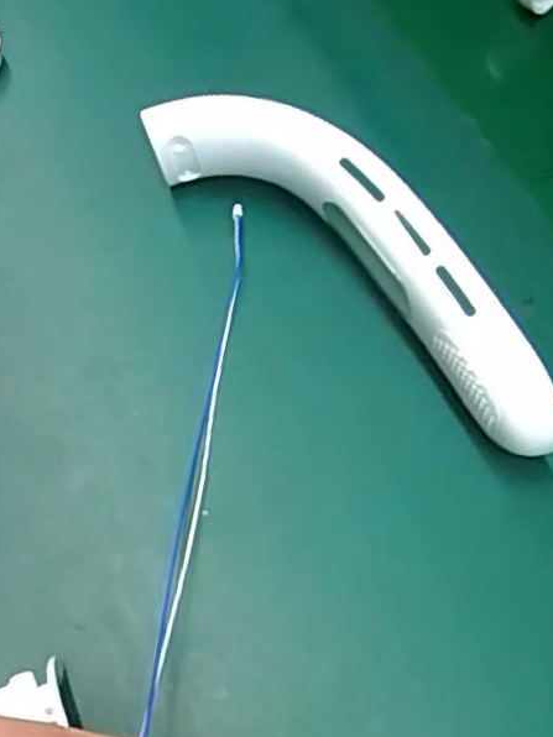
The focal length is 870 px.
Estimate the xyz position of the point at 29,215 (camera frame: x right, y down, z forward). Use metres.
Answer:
(-0.106, -0.066, 0.374)

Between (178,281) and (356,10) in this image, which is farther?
(356,10)

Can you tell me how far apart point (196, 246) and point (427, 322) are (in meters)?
0.106

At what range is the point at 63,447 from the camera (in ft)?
1.046

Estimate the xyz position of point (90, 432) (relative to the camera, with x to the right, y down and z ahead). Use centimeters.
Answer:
(-6.8, 2.3, 32.1)

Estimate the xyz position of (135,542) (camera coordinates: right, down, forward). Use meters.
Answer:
(-0.049, 0.060, 0.302)

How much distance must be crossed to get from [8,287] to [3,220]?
35mm

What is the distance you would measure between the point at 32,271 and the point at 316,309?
0.384 ft

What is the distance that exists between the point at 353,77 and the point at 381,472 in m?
0.198

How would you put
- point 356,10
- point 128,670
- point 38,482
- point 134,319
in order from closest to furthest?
point 128,670
point 38,482
point 134,319
point 356,10

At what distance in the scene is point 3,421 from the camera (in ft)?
1.072

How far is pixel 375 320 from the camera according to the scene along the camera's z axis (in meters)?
0.340

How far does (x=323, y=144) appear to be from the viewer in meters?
0.324

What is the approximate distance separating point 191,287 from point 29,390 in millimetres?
75

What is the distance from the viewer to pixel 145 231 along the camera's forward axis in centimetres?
37.0

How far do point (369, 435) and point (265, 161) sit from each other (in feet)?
0.386

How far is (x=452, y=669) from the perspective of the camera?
29.0 cm

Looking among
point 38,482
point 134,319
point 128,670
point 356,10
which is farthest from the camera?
point 356,10

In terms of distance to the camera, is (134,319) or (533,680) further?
(134,319)

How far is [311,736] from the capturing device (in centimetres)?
27.5

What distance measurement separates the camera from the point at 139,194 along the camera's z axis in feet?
1.244

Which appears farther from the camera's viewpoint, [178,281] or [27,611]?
[178,281]

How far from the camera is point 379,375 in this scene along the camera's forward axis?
0.333 meters
